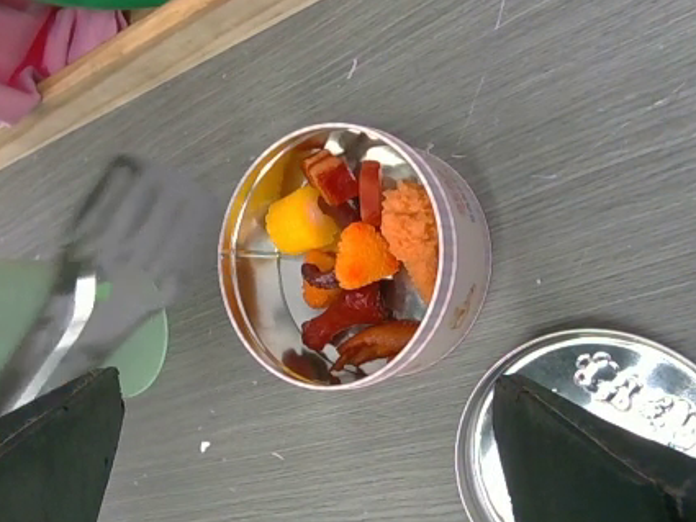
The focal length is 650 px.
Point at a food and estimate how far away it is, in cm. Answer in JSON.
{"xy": [367, 261], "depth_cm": 33.6}
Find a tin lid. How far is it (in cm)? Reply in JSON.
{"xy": [626, 378], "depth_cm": 30.5}
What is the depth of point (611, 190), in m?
0.309
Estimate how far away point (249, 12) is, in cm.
39.7
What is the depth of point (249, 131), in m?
0.429
